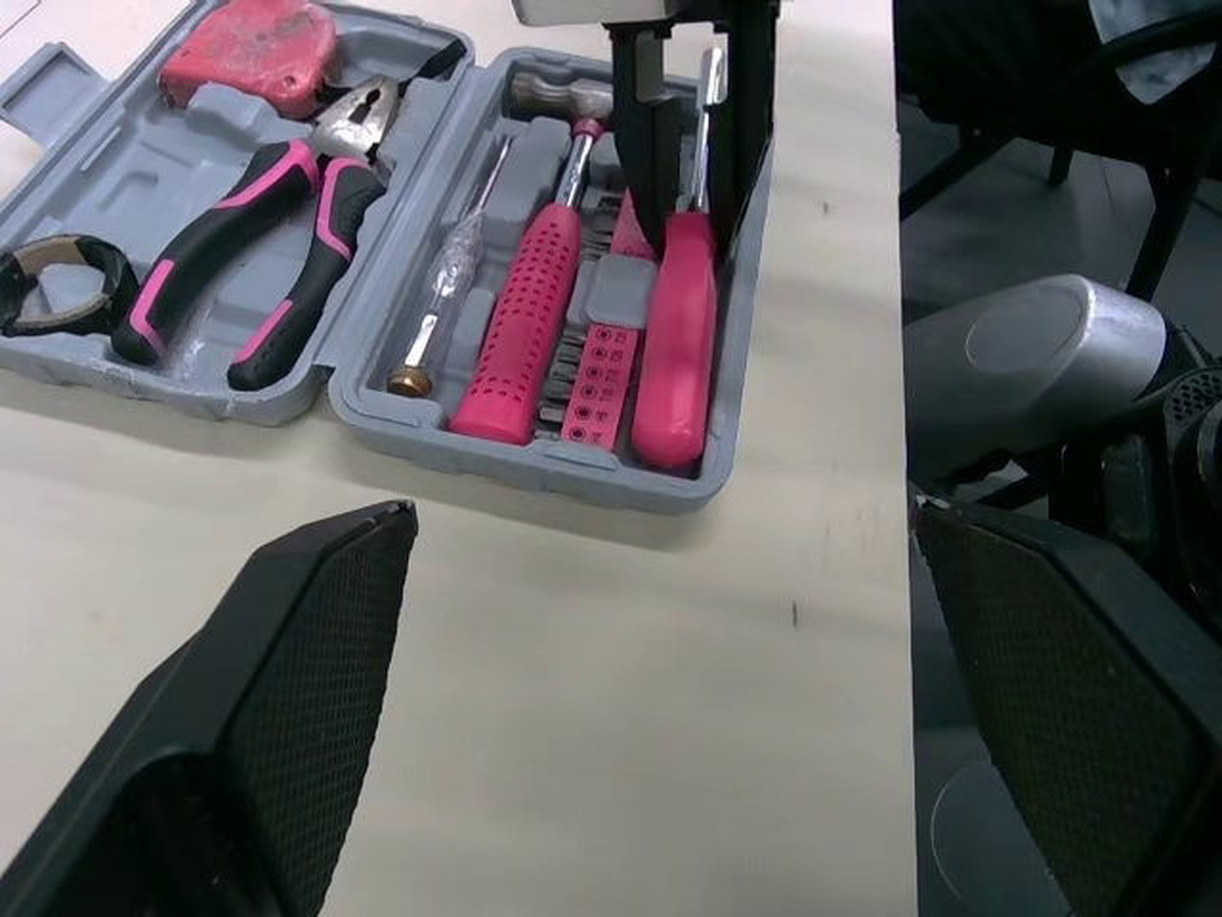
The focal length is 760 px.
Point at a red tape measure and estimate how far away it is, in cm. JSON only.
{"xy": [247, 48], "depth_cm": 29.4}
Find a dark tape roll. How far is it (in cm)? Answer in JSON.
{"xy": [52, 287], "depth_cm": 23.7}
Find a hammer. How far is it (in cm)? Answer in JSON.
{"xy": [533, 306], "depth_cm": 24.3}
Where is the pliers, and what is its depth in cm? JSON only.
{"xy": [268, 220], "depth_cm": 26.1}
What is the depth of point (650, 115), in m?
0.23
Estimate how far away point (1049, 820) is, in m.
0.07
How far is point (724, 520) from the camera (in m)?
0.23
